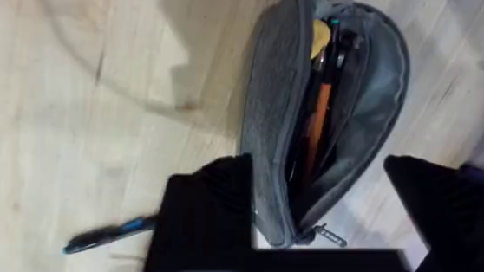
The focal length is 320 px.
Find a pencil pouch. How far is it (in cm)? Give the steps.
Position in the image: (290, 210)
Endpoints: (245, 109), (388, 133)
Span in the image = √((388 − 245)² + (133 − 109)²) = 145 px
Physical span ≈ 12.3 cm
Distance = focal length × physical span / span in the image = 320 × 12.3 / 145 = 27.1 cm
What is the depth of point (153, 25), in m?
0.267
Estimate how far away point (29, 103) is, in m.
0.282
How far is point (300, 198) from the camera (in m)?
0.287
